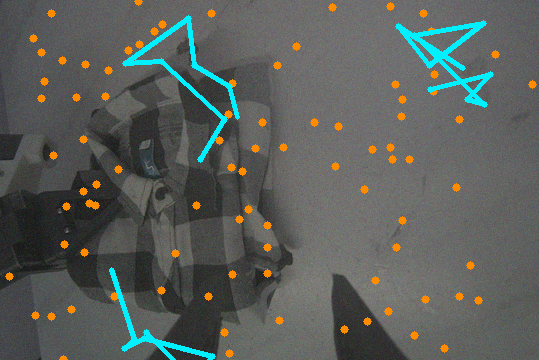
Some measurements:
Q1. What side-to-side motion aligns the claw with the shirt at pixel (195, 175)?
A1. 6.2 cm left

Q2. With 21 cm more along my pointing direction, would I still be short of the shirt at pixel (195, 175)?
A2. No

